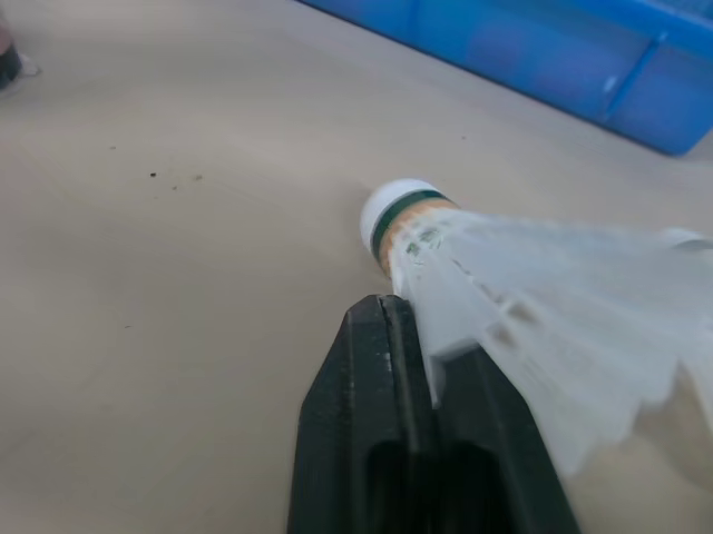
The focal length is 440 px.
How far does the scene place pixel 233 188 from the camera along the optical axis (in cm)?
14.2

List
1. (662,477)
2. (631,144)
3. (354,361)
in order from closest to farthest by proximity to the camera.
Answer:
(354,361)
(662,477)
(631,144)

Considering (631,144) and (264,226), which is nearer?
(264,226)

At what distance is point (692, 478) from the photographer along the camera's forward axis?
0.342 ft

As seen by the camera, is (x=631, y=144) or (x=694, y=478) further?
(x=631, y=144)

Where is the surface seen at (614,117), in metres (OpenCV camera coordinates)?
(0.133, -0.079, 0.226)

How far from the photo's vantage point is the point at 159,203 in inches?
5.16

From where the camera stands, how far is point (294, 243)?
0.132m

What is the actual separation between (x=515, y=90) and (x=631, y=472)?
0.207 m

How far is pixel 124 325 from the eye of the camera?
102 millimetres

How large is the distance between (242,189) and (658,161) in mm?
215

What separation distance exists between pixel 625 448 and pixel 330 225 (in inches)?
3.92

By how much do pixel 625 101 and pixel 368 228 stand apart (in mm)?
176

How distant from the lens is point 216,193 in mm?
139

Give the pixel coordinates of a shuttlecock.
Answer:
(490, 279)

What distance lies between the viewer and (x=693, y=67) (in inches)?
7.56

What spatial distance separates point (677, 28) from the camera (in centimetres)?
18.5

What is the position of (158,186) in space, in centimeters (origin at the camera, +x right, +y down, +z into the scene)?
(-6.2, -2.6, 13.6)
